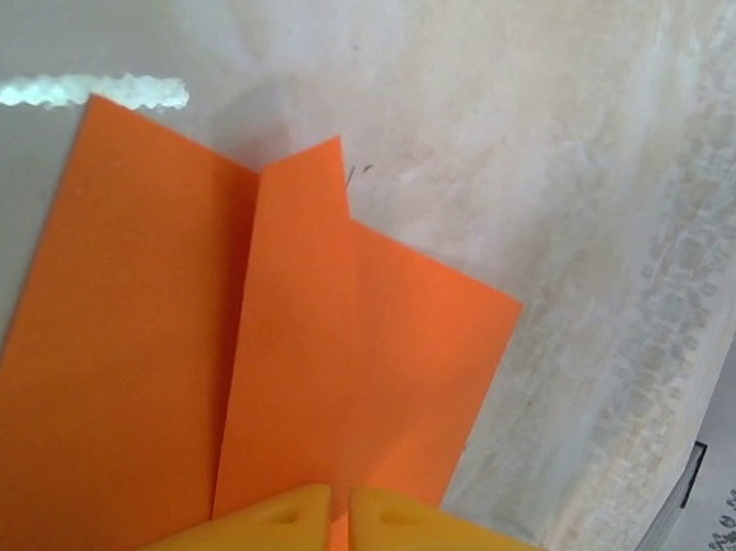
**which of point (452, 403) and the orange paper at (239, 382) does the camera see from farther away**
point (452, 403)

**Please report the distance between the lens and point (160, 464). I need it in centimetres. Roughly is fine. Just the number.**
7

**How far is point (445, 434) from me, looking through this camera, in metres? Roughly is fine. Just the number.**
0.12

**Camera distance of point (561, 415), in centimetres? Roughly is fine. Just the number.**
19

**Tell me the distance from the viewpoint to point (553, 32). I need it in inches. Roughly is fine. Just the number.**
4

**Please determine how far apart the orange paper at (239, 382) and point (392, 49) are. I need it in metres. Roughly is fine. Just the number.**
0.05

